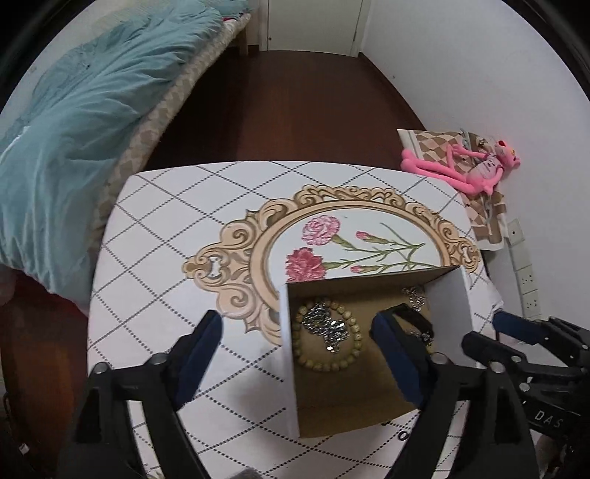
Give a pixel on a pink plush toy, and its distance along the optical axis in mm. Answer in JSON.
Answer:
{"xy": [475, 165], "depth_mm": 603}

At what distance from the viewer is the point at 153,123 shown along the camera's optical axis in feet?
1.181

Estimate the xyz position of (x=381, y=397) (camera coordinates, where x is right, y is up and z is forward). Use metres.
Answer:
(0.088, -0.152, 0.186)

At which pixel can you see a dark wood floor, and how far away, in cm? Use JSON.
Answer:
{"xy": [302, 107], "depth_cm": 107.7}

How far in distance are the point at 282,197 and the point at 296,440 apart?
28.5cm

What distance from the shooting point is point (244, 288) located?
0.766 ft

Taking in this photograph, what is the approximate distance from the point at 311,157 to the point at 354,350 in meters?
0.873

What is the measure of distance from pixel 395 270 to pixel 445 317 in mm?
85

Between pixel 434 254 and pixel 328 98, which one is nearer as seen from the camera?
pixel 434 254

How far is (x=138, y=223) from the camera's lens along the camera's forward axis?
25.1cm

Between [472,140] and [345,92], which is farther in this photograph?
[345,92]

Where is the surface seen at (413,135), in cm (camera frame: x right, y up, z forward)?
(46.0, 45.7, 72.5)

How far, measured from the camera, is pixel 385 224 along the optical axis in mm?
278

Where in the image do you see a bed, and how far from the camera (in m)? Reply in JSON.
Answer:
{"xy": [132, 110], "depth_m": 0.273}

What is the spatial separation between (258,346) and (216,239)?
130mm

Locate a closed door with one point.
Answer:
(313, 22)

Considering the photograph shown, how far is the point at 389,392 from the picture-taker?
0.196 m

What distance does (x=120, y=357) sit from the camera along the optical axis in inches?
7.25

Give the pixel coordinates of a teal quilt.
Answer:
(85, 122)

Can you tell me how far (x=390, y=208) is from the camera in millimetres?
289

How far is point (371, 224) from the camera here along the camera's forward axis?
276 millimetres
